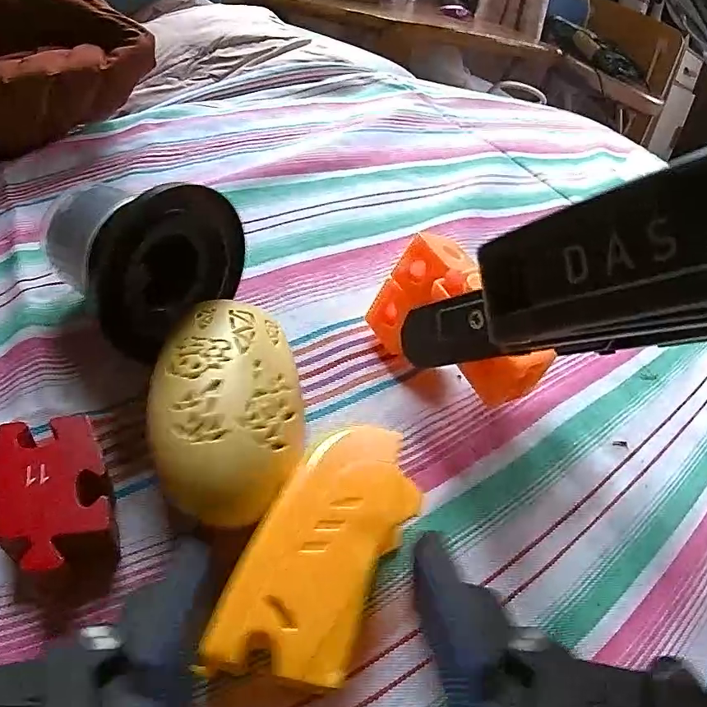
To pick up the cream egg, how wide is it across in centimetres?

Around 4.0cm.

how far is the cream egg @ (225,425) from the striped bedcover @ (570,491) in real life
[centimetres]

Around 10.9cm.

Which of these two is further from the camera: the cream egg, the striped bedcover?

The striped bedcover.

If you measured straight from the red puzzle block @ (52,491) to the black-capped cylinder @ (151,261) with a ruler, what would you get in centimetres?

Around 6.9cm.

